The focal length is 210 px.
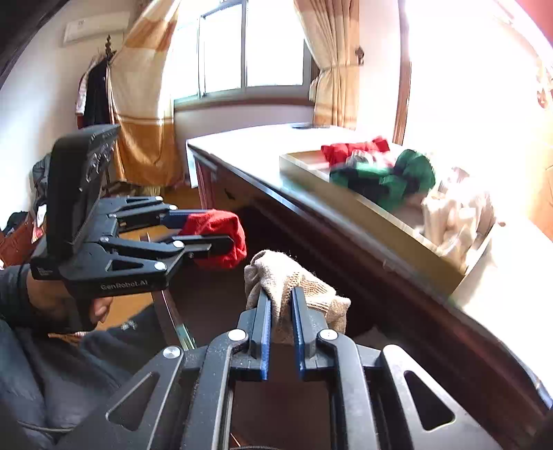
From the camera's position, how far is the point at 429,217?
0.521 ft

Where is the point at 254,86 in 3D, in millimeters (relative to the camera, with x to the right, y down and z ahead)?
(-188, -1139, 1293)

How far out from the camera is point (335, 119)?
103.4 cm

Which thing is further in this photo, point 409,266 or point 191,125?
point 191,125

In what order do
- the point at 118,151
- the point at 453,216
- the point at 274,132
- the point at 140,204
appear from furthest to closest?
the point at 118,151
the point at 274,132
the point at 140,204
the point at 453,216

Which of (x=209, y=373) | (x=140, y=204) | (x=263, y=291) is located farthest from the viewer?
(x=140, y=204)

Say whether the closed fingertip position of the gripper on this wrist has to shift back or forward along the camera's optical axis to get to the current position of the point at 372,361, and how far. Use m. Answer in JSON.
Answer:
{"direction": "back", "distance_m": 0.064}

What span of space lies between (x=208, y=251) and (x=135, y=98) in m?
2.067

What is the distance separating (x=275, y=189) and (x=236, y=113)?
1.466 m

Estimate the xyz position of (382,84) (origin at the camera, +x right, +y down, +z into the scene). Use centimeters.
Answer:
(57.4, -87.0, 86.3)

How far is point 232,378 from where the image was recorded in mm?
66

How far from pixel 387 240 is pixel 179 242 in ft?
0.568

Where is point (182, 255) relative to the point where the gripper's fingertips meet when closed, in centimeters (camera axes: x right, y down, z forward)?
(-7.7, -2.3, 2.4)

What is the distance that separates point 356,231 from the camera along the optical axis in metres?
0.192

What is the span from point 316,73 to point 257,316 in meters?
1.380

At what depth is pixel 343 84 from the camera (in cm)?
92.1

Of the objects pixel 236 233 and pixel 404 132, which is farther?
pixel 404 132

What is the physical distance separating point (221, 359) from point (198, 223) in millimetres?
136

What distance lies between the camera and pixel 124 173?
5.428ft

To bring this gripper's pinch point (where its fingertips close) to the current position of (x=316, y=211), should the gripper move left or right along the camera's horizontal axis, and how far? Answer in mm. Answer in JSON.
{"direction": "right", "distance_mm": 38}

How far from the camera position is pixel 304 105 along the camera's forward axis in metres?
1.131

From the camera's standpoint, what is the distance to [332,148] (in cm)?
32.3

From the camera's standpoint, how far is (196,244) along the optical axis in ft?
0.546

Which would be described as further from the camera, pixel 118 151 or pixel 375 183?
pixel 118 151

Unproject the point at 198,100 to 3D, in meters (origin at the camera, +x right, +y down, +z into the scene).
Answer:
(-0.734, -1.237, 1.517)

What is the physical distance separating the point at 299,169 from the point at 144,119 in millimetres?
1968

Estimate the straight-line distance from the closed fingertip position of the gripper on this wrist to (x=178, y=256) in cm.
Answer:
8.2
